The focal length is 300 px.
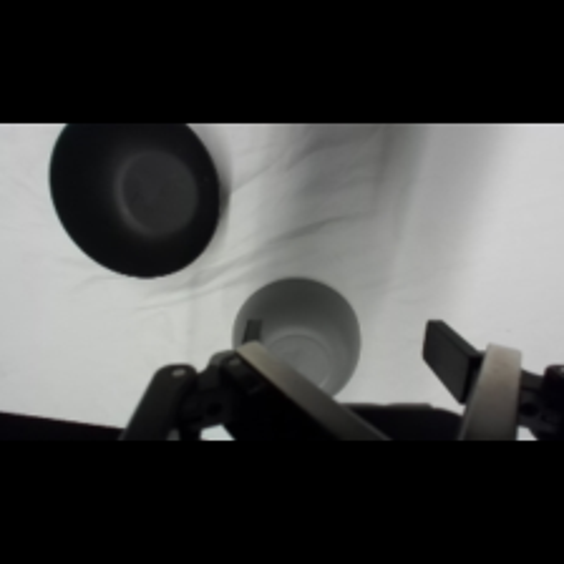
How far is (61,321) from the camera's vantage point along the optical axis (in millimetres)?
421

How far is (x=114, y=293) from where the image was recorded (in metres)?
0.408

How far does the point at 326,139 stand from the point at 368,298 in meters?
0.203

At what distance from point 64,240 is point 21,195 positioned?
7.0 centimetres

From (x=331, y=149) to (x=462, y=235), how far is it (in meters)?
0.193

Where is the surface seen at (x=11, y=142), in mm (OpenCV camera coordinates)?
(-320, -170, 359)

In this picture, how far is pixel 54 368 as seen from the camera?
1.449 feet

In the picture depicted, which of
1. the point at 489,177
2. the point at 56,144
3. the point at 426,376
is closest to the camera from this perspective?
the point at 56,144

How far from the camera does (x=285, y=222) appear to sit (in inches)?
14.86

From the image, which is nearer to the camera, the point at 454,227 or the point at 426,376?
the point at 454,227

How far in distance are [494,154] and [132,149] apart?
421 mm

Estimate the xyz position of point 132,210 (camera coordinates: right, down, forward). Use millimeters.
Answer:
(-186, -93, 375)

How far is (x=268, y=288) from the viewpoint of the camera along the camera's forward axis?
0.397 metres

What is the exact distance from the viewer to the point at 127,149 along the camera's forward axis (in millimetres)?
356

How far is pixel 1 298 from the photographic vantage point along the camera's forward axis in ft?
1.356

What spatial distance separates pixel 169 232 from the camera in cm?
38.2

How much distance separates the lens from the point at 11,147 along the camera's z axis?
360 millimetres

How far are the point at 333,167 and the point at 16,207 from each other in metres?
0.395

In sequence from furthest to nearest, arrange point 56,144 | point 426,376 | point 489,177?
point 426,376 → point 489,177 → point 56,144

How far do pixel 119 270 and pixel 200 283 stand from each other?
3.82 inches

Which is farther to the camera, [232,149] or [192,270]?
[192,270]

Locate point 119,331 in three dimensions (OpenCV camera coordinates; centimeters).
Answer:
(-22.7, 6.3, 42.3)

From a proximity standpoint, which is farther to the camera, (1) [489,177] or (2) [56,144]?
(1) [489,177]
